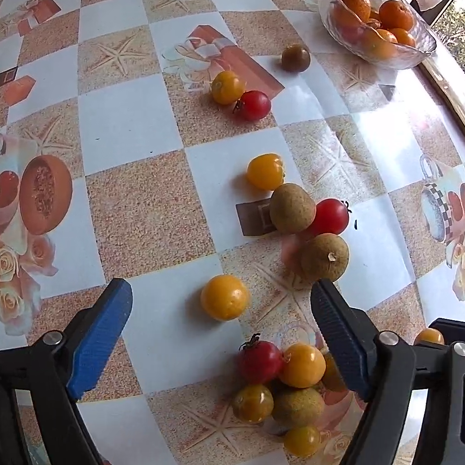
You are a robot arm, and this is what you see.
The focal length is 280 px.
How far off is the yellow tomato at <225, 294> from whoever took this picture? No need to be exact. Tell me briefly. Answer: The z-distance from the camera to the yellow tomato at <225, 294> is 13 centimetres.
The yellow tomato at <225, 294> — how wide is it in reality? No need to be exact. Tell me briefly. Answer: The yellow tomato at <225, 294> has a width of 2 centimetres.
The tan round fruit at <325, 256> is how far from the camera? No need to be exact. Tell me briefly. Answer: The tan round fruit at <325, 256> lies at roughly 13 centimetres from the camera.
